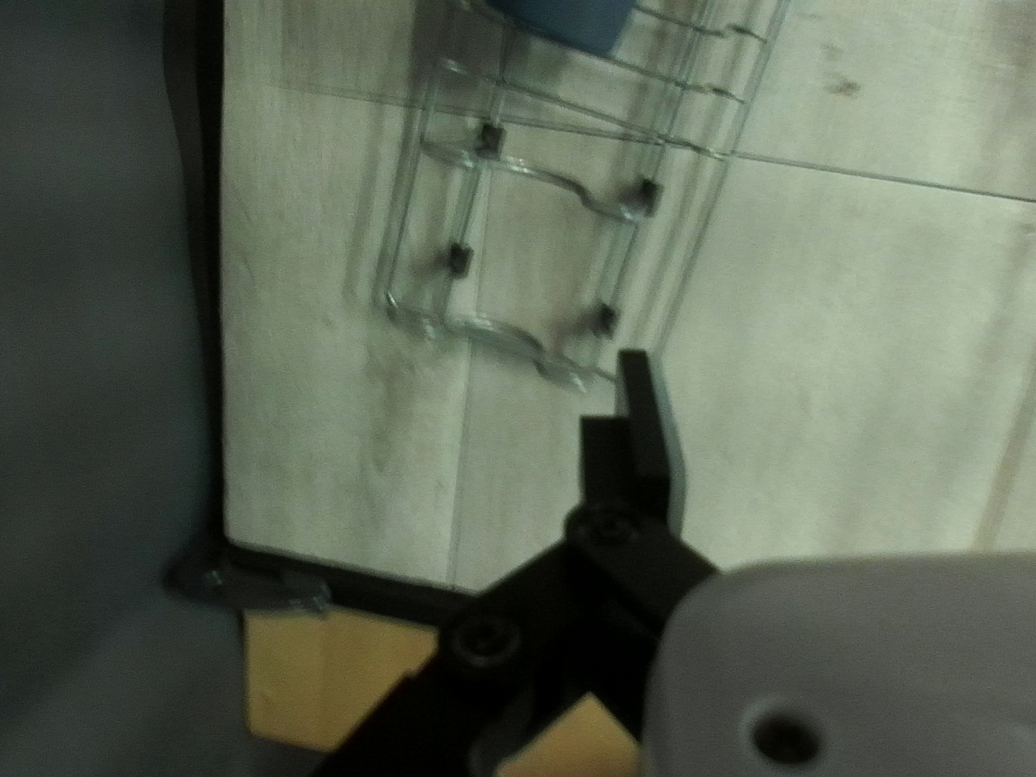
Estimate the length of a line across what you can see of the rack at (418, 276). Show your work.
Real size ≈ 18.0 cm
Opposite edges: (417, 103), (712, 205)
Size in pixels = √((712 - 417)² + (205 - 103)²) = 312 px
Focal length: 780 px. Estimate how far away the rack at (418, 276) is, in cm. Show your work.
Depth = focal length · real size / size in pixels = 780 · 18.0 / 312 = 45.0 cm
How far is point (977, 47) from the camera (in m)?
0.408
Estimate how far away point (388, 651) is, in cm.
56.8
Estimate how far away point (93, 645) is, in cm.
47.0
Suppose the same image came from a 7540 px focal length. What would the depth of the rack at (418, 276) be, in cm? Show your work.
Depth = focal length · real size / size in pixels = 7540 · 18.0 / 312 = 435.0 cm
